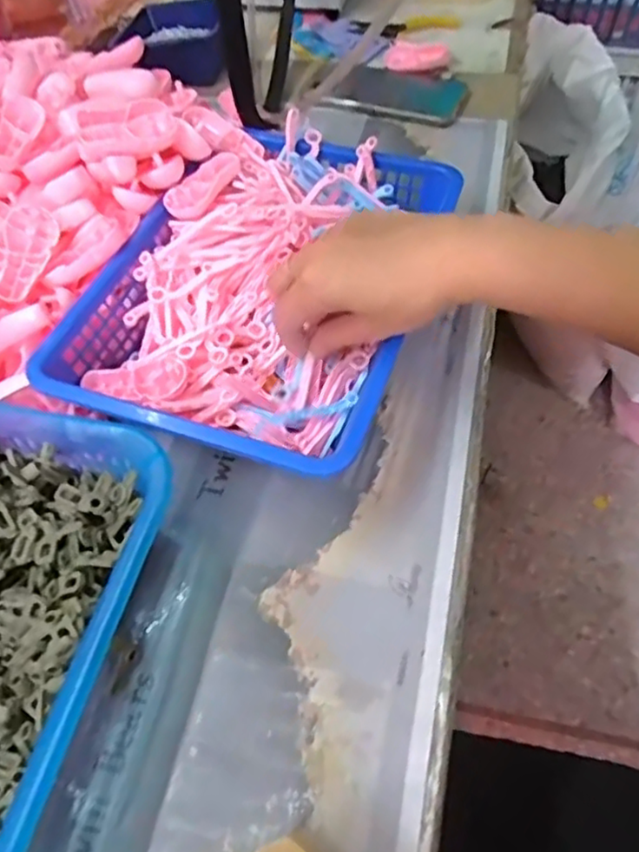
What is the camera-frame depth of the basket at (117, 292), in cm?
45.6
